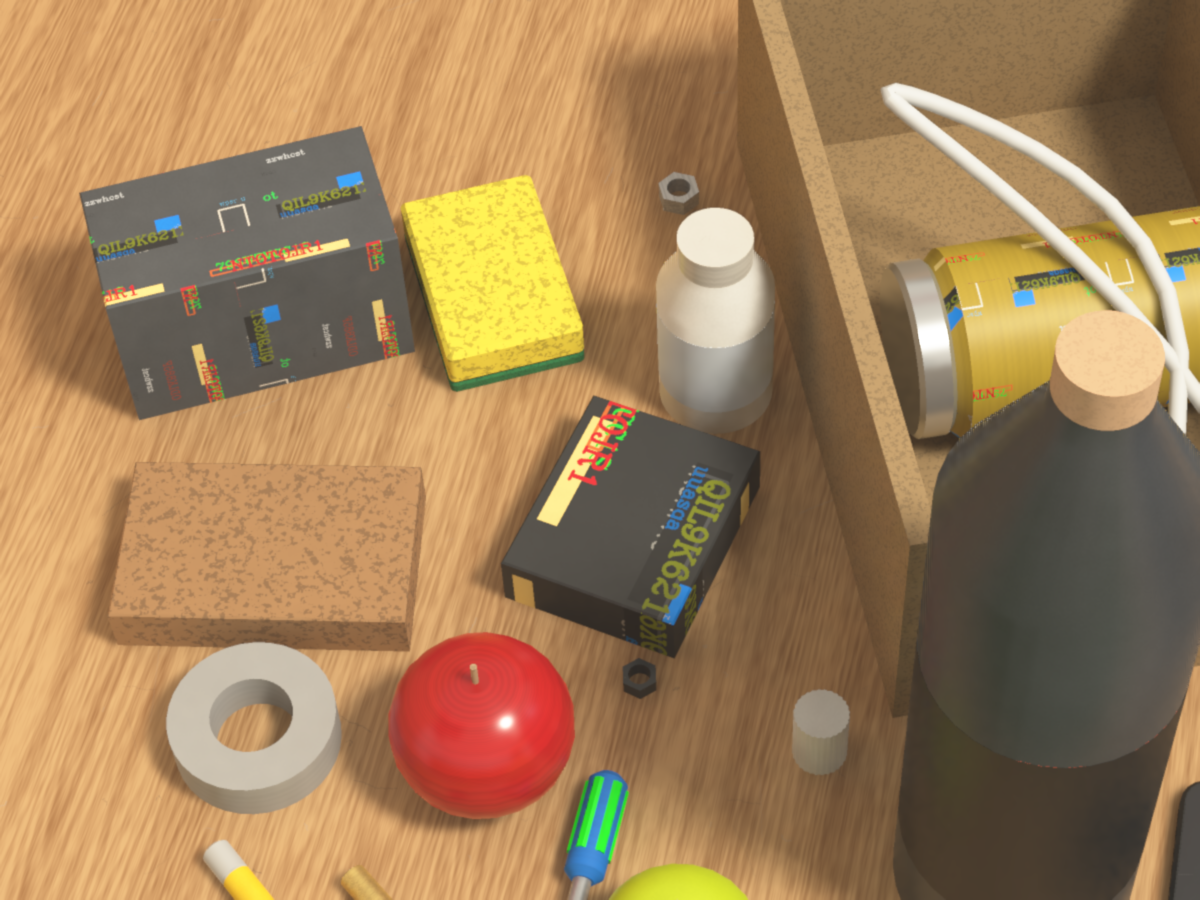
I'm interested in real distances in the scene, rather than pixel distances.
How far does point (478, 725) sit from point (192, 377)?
233 mm

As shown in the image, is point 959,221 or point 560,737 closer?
point 560,737

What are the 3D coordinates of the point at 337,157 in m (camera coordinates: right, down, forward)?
(-0.108, -0.121, 1.111)

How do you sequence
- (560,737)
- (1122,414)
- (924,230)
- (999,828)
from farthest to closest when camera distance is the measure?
(924,230) → (560,737) → (999,828) → (1122,414)

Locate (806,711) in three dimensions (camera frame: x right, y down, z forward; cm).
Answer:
(7.7, 9.8, 100.6)

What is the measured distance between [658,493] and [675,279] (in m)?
0.085

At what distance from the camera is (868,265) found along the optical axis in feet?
3.812

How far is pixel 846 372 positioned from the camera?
1012 mm

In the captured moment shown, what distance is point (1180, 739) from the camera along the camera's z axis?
1025mm

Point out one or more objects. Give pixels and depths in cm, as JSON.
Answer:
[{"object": "nut", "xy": [678, 201], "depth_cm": 118.0}]

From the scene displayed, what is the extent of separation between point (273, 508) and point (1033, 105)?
0.391m

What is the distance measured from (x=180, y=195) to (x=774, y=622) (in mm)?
298

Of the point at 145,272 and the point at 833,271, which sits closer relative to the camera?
the point at 833,271

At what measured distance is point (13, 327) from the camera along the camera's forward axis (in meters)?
1.164

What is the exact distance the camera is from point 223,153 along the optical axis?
3.995 ft

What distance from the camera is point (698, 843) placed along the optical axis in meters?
1.007

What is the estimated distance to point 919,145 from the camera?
120.1 cm

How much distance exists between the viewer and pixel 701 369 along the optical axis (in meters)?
1.082
